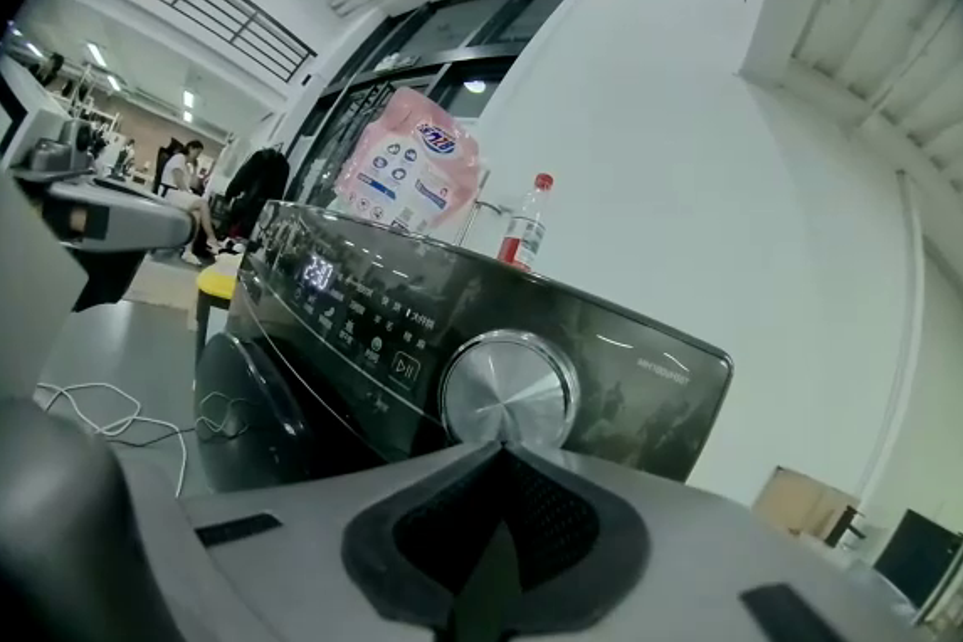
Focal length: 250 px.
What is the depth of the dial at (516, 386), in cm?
11.8
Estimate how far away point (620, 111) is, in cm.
86.8
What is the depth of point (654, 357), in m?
0.116
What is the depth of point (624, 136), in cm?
86.0
